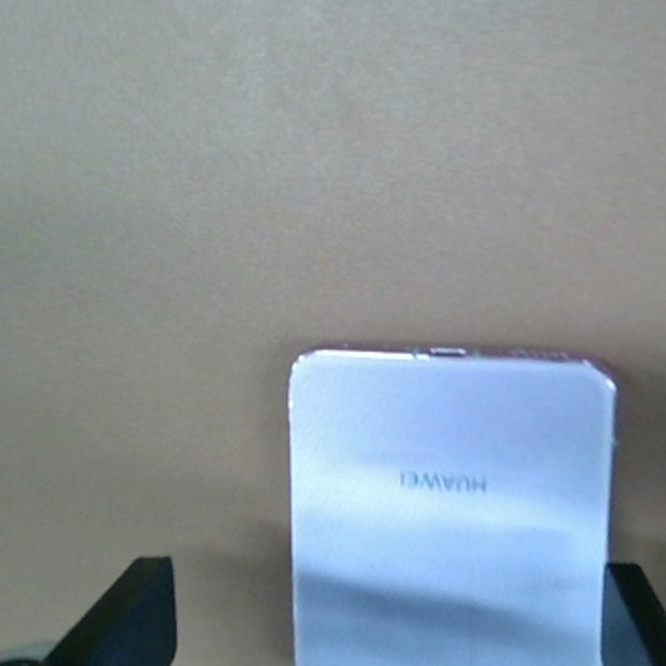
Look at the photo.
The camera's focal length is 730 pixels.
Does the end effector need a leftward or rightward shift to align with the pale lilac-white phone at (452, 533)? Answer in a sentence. Horizontally, the pale lilac-white phone at (452, 533) is offset from the gripper to the right.
